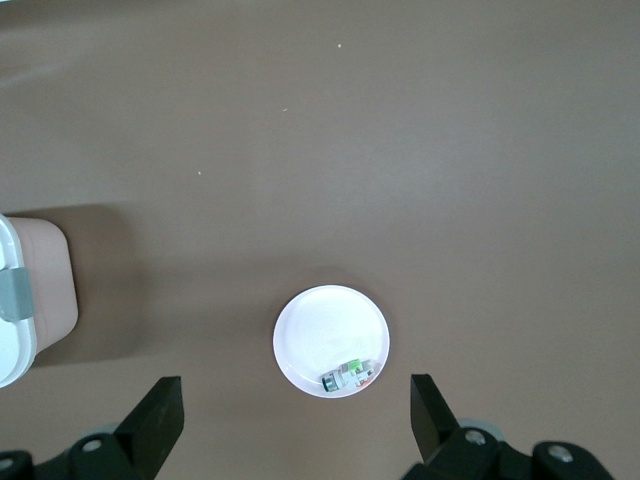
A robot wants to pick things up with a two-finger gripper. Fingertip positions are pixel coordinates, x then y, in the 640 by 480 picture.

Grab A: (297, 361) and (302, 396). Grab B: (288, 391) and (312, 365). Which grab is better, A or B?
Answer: B

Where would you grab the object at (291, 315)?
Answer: [[268, 339], [294, 339]]

